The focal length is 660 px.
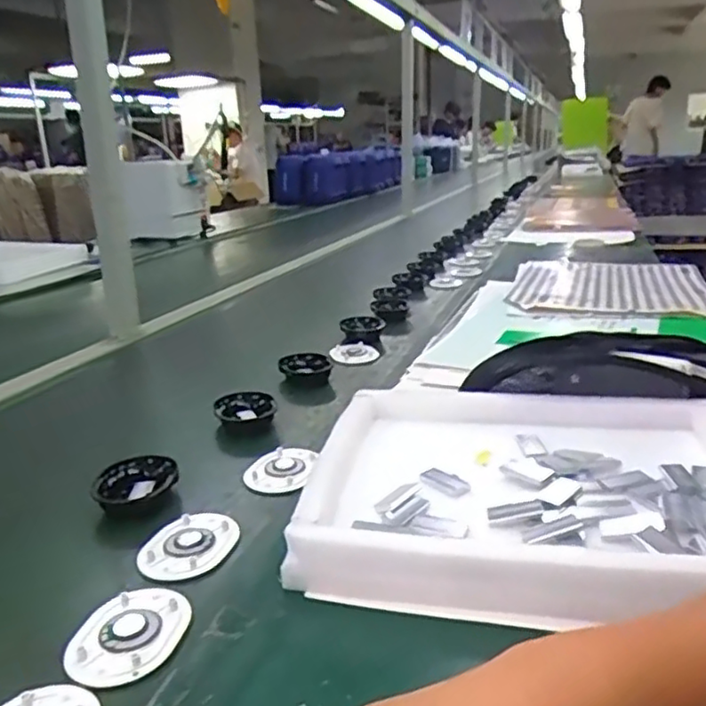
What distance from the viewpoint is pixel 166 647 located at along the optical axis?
0.429m

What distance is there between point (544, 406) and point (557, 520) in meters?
0.197

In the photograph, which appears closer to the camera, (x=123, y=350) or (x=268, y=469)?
(x=268, y=469)

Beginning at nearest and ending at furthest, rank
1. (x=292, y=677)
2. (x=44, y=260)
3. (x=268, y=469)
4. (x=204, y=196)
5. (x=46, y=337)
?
(x=292, y=677)
(x=268, y=469)
(x=46, y=337)
(x=44, y=260)
(x=204, y=196)

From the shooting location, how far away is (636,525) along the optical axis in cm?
47.7

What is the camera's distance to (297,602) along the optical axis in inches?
18.19

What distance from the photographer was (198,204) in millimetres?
2206

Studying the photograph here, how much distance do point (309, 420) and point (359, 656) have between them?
16.08 inches

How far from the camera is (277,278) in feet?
5.220

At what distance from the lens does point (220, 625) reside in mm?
436

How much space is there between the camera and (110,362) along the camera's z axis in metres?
1.051

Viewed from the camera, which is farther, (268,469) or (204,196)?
(204,196)

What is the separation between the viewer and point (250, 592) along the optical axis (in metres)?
0.472

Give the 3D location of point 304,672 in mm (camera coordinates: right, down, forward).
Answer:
(-30, 195, 402)

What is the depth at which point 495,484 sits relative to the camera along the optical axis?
568mm

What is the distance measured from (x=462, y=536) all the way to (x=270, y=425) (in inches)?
12.80

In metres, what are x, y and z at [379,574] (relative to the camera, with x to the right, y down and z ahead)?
(0.018, 0.155, 0.460)

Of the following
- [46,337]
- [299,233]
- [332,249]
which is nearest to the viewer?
[46,337]

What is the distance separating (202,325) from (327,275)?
21.05 inches

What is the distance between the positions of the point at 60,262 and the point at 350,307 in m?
0.761

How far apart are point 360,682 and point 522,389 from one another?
15.32 inches

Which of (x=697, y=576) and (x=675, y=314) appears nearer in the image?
(x=697, y=576)

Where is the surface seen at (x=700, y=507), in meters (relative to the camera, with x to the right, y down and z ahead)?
(0.262, 0.116, 0.497)
